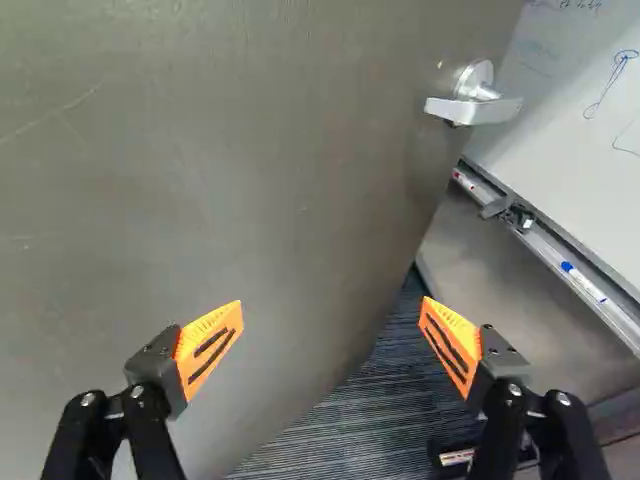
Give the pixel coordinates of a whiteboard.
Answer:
(591,121)

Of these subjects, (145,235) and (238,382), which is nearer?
(145,235)

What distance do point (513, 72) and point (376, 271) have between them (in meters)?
0.83

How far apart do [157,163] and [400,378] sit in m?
1.13

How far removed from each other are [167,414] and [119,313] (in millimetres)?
191

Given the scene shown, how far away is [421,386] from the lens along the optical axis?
1.01m

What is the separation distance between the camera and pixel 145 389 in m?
0.10

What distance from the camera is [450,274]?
123.3 centimetres

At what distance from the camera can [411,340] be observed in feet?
3.80

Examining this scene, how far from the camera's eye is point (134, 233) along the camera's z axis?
7.96 inches

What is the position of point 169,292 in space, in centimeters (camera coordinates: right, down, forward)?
(-17.2, 4.6, 25.6)

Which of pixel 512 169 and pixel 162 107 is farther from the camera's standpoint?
pixel 512 169

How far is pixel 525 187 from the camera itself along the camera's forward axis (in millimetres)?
748

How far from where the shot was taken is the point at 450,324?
0.471ft

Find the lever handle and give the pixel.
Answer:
(473, 100)

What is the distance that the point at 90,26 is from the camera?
0.405 feet

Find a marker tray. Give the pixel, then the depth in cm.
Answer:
(560,256), 63.1 cm

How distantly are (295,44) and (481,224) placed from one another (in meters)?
1.11

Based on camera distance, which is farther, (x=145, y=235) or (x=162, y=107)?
(x=145, y=235)

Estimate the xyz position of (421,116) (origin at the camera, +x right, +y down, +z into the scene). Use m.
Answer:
(0.126, -0.182, 0.322)
